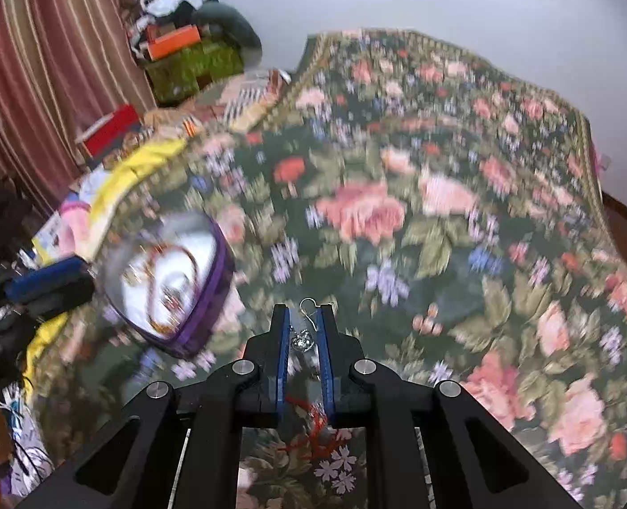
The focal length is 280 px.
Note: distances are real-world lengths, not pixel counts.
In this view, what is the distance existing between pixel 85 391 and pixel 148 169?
364mm

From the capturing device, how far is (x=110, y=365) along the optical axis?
15.1 cm

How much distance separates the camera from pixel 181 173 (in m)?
0.269

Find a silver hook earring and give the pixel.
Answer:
[304, 339]

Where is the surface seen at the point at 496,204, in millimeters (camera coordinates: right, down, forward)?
(167, -44, 207)

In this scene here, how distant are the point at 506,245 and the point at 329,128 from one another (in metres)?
0.342

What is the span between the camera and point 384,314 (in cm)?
16.0

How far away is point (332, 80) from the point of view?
0.451m

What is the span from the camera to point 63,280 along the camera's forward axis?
11.1 cm

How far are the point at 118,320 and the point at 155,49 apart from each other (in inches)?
57.67

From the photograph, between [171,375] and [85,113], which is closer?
[171,375]

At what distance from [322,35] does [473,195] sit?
543 mm

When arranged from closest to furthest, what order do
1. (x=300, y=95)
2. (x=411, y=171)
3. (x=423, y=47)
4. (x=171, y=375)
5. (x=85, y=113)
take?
(x=171, y=375), (x=411, y=171), (x=300, y=95), (x=423, y=47), (x=85, y=113)

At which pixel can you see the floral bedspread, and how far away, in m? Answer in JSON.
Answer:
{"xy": [418, 219], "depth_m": 0.186}

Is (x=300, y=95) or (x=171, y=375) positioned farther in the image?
(x=300, y=95)

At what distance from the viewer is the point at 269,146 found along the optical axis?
26.7 cm

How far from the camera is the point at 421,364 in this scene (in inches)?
5.84

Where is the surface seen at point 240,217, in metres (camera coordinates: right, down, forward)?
(-0.060, -0.030, 0.220)

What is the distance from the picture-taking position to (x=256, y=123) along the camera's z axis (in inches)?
18.06

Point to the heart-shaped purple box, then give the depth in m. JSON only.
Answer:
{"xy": [213, 308], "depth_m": 0.170}
